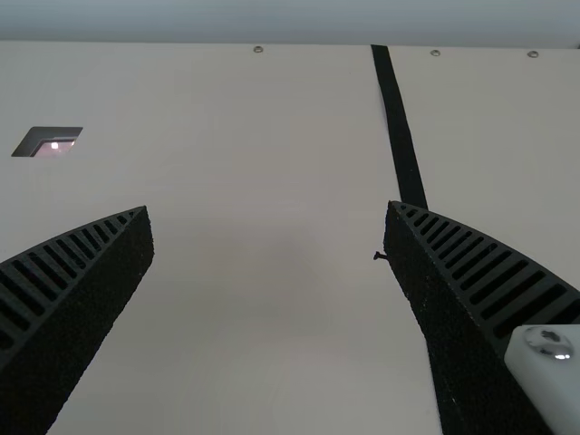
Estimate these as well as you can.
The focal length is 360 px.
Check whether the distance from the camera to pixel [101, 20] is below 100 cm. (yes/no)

Yes.

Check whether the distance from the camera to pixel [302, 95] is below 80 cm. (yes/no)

Yes.

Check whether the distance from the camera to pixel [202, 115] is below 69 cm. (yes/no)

Yes.

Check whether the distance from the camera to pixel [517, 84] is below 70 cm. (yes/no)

Yes.

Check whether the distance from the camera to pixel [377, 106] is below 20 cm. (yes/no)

No.

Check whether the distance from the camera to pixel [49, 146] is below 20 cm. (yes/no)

No.

